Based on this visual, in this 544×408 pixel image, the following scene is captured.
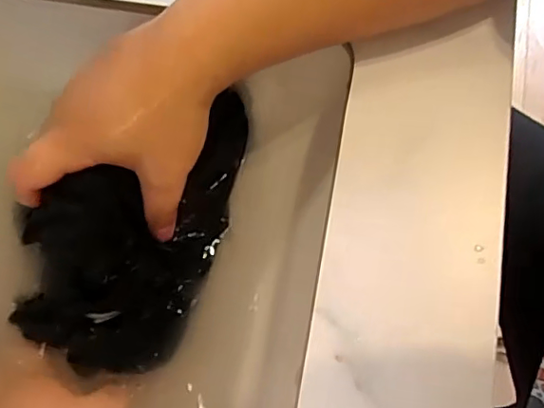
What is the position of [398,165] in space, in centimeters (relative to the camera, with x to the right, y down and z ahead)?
(7.0, -2.1, 31.7)

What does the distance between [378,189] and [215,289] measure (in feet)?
0.464

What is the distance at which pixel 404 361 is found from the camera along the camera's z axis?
280 mm

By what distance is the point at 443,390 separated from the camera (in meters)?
0.275

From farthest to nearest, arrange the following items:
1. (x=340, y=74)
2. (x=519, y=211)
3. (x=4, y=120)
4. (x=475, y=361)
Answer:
1. (x=519, y=211)
2. (x=4, y=120)
3. (x=340, y=74)
4. (x=475, y=361)

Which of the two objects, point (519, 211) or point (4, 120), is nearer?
point (4, 120)

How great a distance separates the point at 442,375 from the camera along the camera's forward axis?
27.7 cm

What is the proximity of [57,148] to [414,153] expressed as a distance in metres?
0.198

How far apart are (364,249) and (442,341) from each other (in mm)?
60

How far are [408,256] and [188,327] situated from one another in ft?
0.542

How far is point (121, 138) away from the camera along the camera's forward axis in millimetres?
308

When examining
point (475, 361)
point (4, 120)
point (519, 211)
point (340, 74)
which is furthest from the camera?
point (519, 211)

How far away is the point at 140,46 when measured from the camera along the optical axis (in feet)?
1.011

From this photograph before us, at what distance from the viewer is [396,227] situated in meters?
0.305

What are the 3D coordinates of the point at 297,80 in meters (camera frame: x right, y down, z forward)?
(0.017, -0.083, 0.379)

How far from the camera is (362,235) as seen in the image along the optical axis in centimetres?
30.3

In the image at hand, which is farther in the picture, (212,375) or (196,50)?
(212,375)

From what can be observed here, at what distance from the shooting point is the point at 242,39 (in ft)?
0.970

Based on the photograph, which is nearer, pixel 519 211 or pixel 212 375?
pixel 212 375

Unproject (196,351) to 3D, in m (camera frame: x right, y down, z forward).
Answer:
(-0.050, 0.099, 0.381)

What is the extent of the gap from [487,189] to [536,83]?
3.298 feet

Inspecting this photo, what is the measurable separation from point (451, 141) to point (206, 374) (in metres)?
0.213

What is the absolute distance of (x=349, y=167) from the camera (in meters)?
0.316
